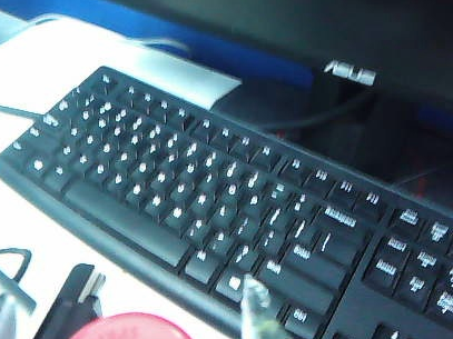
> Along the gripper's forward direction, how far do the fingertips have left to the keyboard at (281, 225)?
200 millimetres from the fingertips.
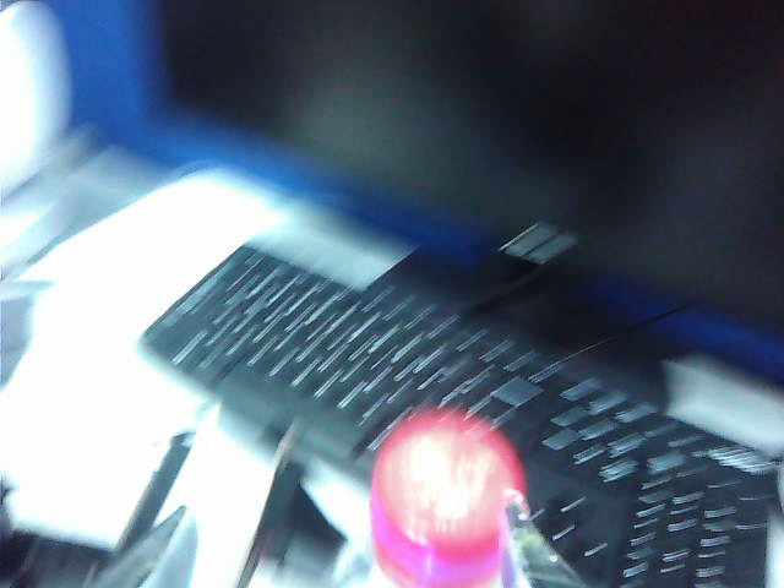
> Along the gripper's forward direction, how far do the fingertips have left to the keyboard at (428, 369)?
257 millimetres from the fingertips.
